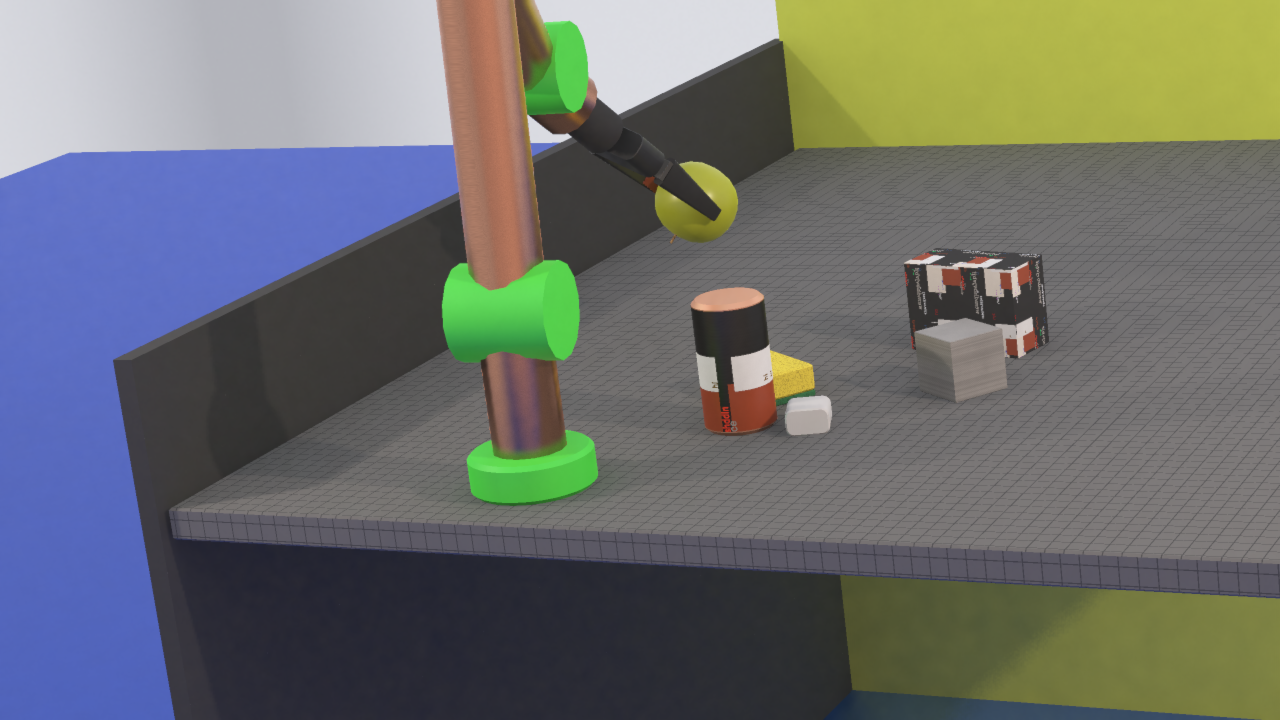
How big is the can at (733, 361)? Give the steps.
True size ≈ 13.1 cm
Edge pixels: (725, 288), (742, 434)
Size in the image = sqrt((742 - 725)^2 + (434 - 288)^2) = 147 px
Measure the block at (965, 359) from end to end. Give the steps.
True size ≈ 7.9 cm
Edge pixels: (917, 364), (1004, 356)
Size in the image = sqrt((1004 - 917)^2 + (364 - 356)^2) = 87 px
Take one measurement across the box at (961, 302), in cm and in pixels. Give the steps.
True size ≈ 13.2 cm
Edge pixels: (907, 299), (1045, 307)
Size in the image = sqrt((1045 - 907)^2 + (307 - 299)^2) = 138 px
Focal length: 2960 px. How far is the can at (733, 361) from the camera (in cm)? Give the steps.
Distance = focal length * true size / size in the image = 2960 * 13.1 / 147 = 263.8 cm
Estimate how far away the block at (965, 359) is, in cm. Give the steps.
Distance = focal length * true size / size in the image = 2960 * 7.9 / 87 = 268.8 cm
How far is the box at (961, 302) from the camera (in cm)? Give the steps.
Distance = focal length * true size / size in the image = 2960 * 13.2 / 138 = 283.1 cm
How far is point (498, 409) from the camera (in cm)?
253.5
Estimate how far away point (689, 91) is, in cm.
357.5
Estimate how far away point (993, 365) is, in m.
2.681
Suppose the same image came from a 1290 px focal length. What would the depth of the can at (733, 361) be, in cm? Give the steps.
Distance = focal length * true size / size in the image = 1290 * 13.1 / 147 = 115.0 cm
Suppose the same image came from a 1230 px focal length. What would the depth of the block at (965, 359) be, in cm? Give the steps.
Distance = focal length * true size / size in the image = 1230 * 7.9 / 87 = 111.7 cm
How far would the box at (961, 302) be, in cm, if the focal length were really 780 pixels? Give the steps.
Distance = focal length * true size / size in the image = 780 * 13.2 / 138 = 74.6 cm
